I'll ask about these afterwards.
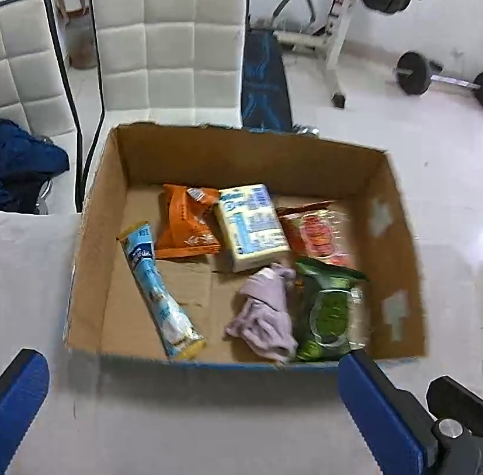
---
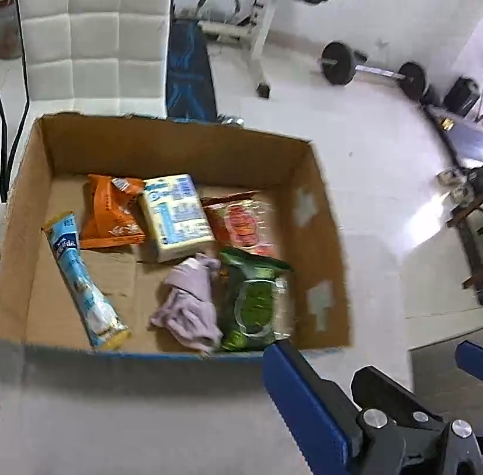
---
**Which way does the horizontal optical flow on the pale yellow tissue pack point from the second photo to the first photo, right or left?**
Right

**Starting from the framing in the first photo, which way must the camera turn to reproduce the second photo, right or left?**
Right

